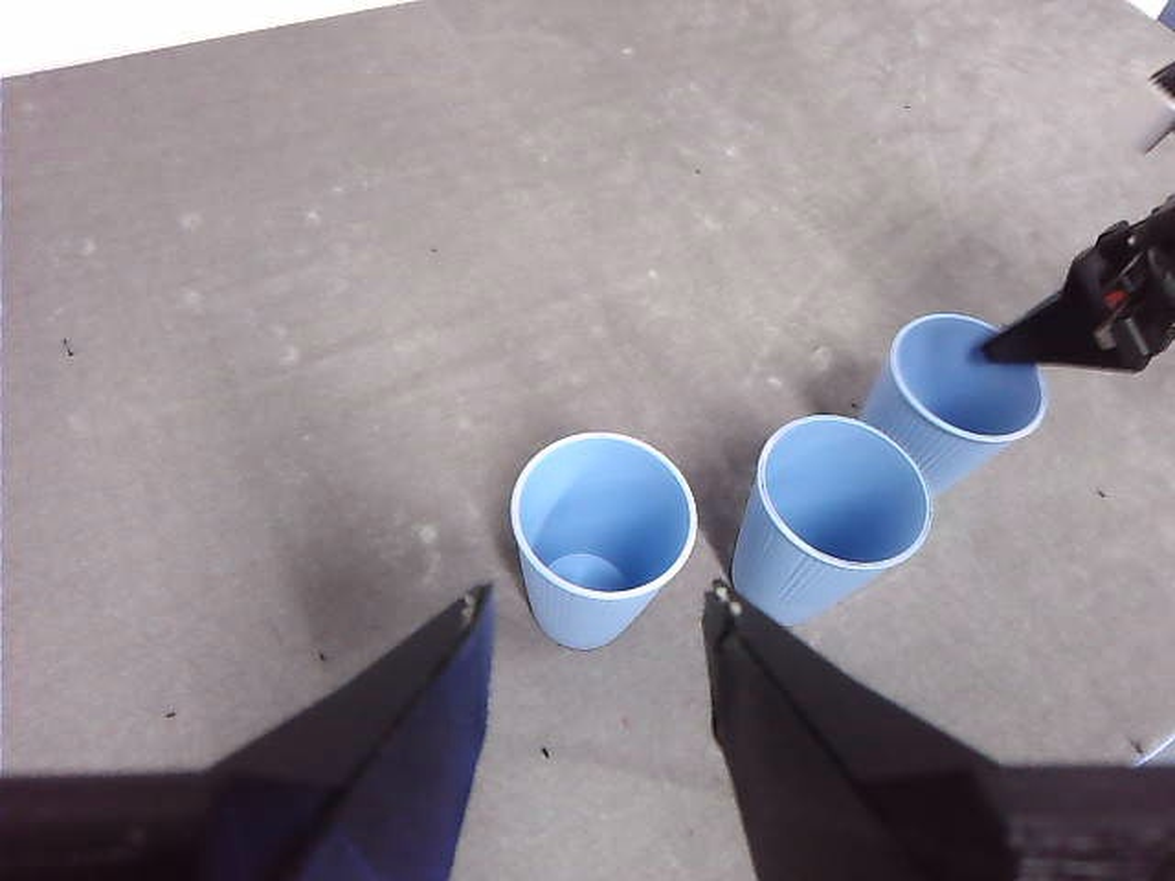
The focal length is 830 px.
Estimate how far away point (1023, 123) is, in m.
0.759
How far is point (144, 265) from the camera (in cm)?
55.5
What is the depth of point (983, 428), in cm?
47.1
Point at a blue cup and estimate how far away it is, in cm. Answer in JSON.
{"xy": [601, 509], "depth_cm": 44.0}
